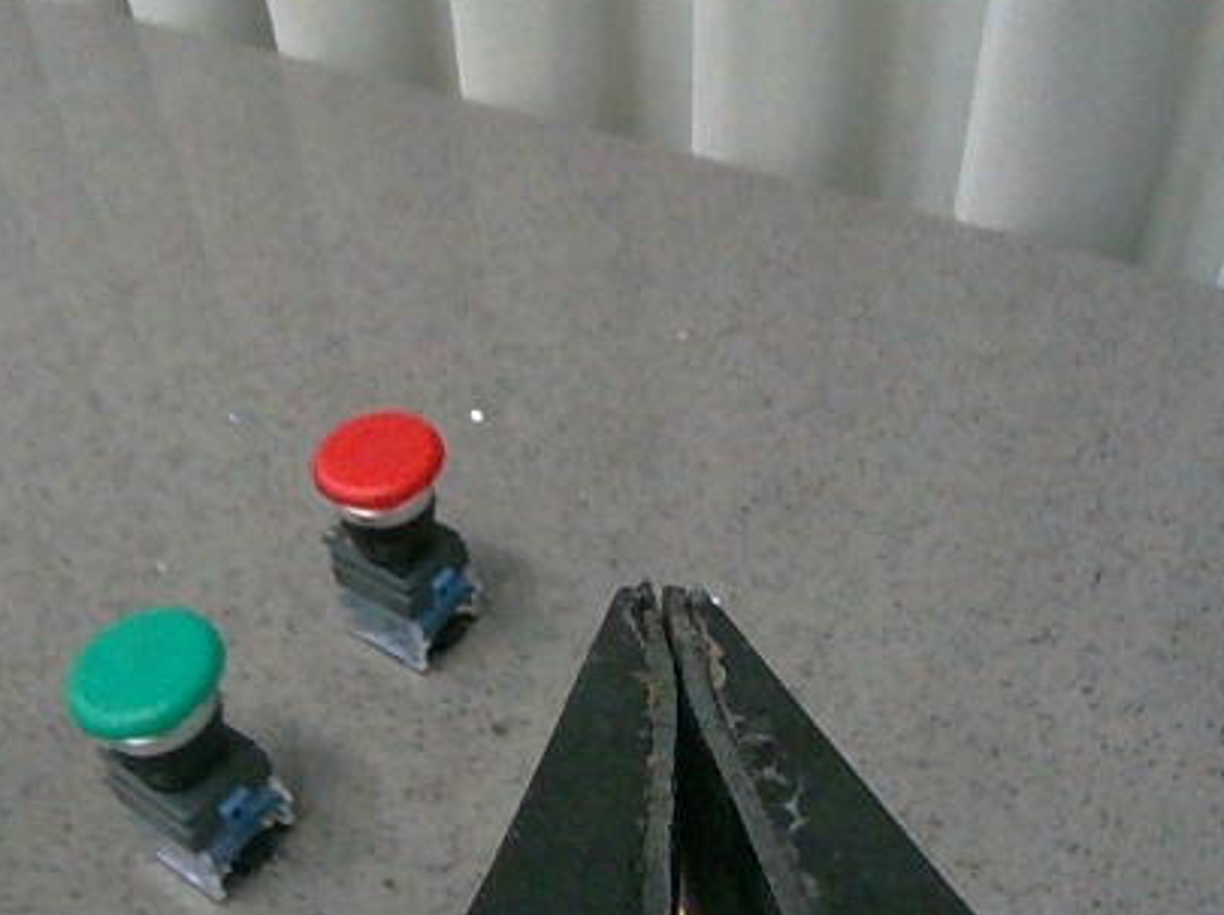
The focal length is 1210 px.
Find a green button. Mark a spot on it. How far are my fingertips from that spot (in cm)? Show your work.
Where the fingertips would meet: at (615, 625), depth ~ 10.0 cm
Green button: at (146, 671), depth ~ 29.1 cm
Ahead = object depth - fingertip depth = 29.1 - 10.0 = 19.1 cm
Right of the fingertips ~ -9.9 cm
Down from the fingertips ~ 5.4 cm
Distance = sqrt(ahead**2 + right**2 + down**2) = sqrt(19.1**2 + (-9.9)**2 + 5.4**2) = 22.2 cm
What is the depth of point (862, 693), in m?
0.37
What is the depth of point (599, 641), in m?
0.09
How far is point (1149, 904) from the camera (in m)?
0.31
